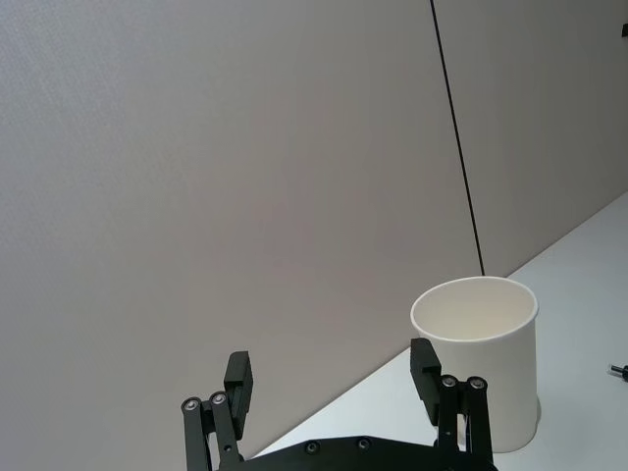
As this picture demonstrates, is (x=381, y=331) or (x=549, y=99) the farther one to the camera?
(x=549, y=99)

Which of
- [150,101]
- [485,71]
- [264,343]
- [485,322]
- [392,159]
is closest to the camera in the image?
[150,101]

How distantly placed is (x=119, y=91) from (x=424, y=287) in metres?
0.35

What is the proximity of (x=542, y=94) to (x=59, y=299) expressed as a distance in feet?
1.92

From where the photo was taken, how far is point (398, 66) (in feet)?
1.28

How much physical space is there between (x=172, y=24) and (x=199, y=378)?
27.6cm

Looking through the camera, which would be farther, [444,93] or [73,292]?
[444,93]

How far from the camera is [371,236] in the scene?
0.40 metres

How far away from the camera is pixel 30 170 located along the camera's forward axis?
24.8 centimetres

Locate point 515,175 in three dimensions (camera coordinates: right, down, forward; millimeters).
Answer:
(262, -72, 503)

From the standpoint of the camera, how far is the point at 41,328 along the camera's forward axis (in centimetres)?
25.8

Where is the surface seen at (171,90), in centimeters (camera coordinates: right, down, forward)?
(-10.8, -10.4, 28.7)

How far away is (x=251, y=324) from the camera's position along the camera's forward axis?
0.34m

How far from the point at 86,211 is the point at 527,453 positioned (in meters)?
0.36

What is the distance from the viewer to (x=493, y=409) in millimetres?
267

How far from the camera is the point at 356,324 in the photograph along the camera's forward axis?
39.5 cm

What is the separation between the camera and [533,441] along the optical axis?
0.946 feet

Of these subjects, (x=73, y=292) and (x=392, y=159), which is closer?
(x=73, y=292)

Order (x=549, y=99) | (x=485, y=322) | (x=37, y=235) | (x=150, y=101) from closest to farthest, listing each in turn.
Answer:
(x=37, y=235), (x=150, y=101), (x=485, y=322), (x=549, y=99)

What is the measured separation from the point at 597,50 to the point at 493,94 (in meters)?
0.24

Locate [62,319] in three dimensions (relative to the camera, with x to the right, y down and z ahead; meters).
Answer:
(-0.175, 0.062, 0.264)

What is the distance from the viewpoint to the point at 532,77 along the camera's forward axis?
1.628ft

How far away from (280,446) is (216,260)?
0.18 metres
